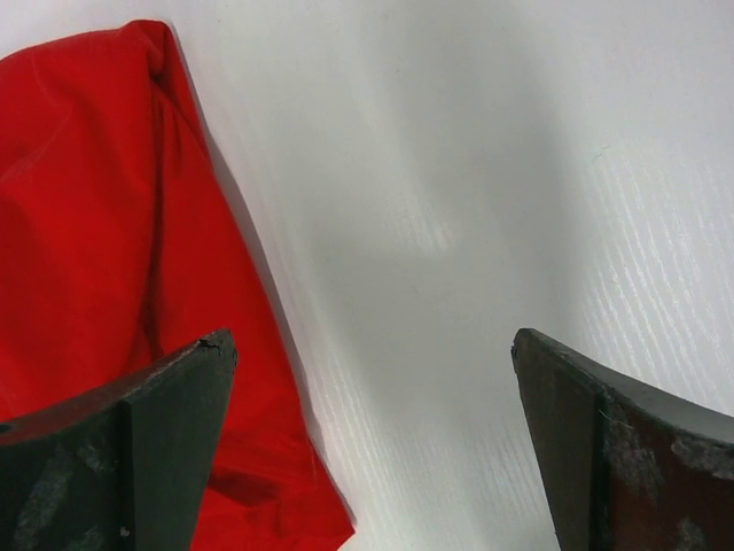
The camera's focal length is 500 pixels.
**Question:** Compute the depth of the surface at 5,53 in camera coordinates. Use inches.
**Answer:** Approximately 10.9 inches.

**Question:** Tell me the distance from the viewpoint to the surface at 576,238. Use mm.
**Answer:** About 232 millimeters.

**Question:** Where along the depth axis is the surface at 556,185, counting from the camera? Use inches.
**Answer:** 9.1 inches or so.

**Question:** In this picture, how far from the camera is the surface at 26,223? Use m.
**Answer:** Approximately 0.237 meters.

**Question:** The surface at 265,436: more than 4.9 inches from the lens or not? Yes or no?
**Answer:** Yes.

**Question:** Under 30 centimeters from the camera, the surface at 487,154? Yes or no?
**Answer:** Yes.

